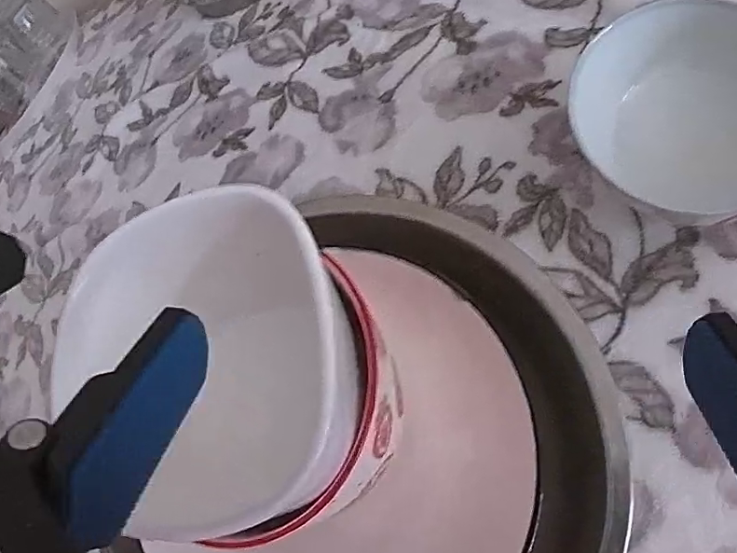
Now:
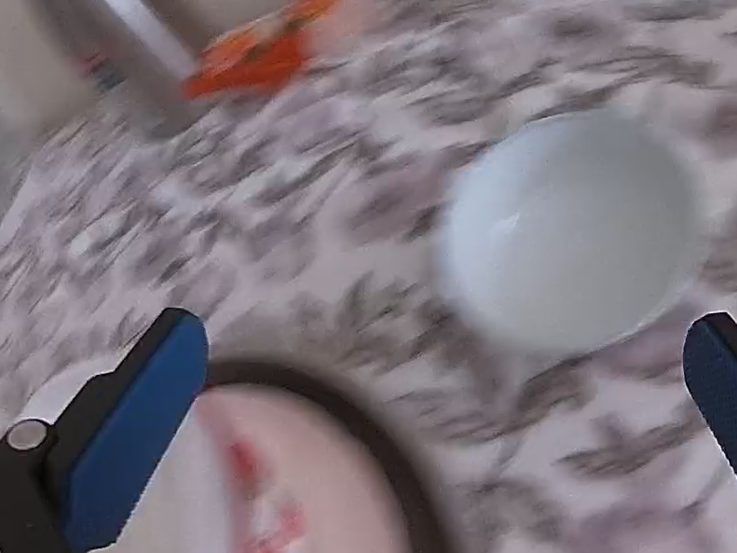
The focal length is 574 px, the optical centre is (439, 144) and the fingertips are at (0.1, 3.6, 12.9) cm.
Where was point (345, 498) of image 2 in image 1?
[459, 366]
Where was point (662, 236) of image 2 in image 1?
out of view
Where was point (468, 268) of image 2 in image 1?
[588, 129]
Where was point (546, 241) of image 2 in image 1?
[669, 114]
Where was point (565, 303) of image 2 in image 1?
[687, 175]
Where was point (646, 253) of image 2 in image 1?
out of view
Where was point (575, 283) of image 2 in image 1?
[693, 159]
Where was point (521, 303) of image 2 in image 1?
[642, 169]
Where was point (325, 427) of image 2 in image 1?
[432, 289]
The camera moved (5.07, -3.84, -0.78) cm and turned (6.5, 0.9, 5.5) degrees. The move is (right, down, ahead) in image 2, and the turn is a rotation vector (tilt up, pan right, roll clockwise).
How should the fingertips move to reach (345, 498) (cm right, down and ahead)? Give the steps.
Same point in image 1: (459, 366)
Lens distortion: too large to triangulate
Estimated depth: about 19.0 cm
Right of the camera: about -3.7 cm
Down from the camera: about 13.7 cm
From the fingertips = (right, down, depth) - fingertips = (-3.7, 13.7, 19.0) - (0.1, 3.6, 12.9) = (-3.8, 10.1, 6.1) cm
Between the fingers? no
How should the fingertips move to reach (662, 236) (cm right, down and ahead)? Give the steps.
Same point in image 1: out of view, so can't triangulate
Estimated depth: about 23.5 cm
Right of the camera: about 9.7 cm
Down from the camera: about 4.0 cm
From the fingertips = (right, down, depth) - fingertips = (9.7, 4.0, 23.5) - (0.1, 3.6, 12.9) = (9.6, 0.4, 10.6) cm
Between the fingers? no
